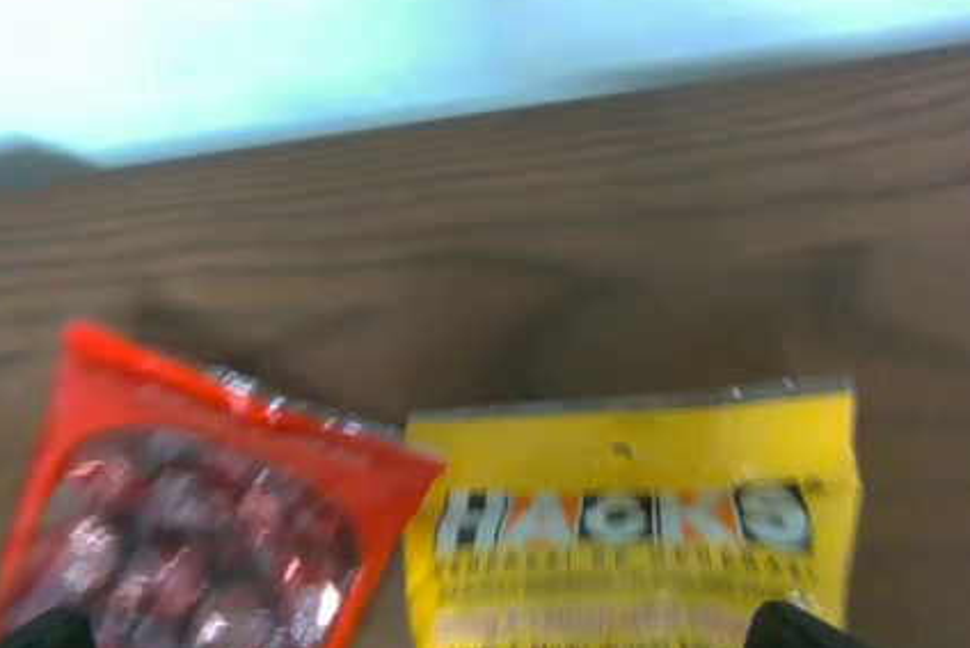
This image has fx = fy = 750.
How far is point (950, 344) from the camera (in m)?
0.208
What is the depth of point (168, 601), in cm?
17.5
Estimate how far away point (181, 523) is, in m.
0.182
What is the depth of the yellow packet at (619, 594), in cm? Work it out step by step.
Actual span ≈ 10.1 cm
Opposite edges: (408, 594), (845, 594)
Span in the image = 845 − 408 = 437 px
Depth = focal length × actual span / span in the image = 750 × 10.1 / 437 = 17.3 cm
